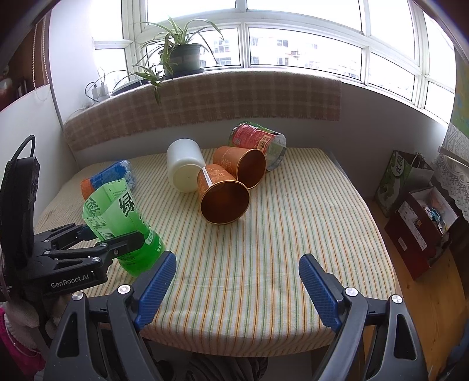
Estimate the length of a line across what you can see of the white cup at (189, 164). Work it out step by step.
Real size ~ 6.6 cm
Edges: (167, 167), (205, 163)
Apparent size = sqrt((205 - 167)**2 + (167 - 163)**2) = 38 px
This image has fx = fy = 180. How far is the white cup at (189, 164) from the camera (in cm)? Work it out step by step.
Distance from the camera = focal length * real size / apparent size = 180 * 6.6 / 38 = 31.3 cm
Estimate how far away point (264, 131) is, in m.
0.33
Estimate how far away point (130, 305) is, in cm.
6.1
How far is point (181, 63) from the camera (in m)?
0.43
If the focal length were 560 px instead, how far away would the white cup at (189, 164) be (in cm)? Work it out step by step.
Distance from the camera = focal length * real size / apparent size = 560 * 6.6 / 38 = 97.3 cm
